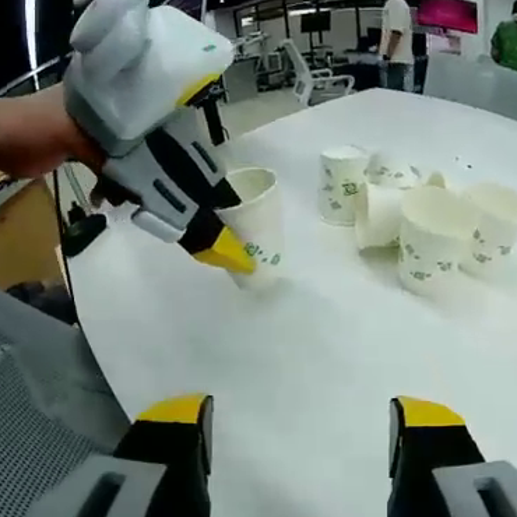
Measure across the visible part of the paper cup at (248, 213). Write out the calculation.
Physical size ≈ 10.8 cm
Opposite edges: (244, 168), (257, 289)
Apparent size = sqrt((257 - 244)^2 + (289 - 168)^2) = 122 px
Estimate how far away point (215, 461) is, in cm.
16.5
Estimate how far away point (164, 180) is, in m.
0.169
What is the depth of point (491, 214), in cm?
22.2
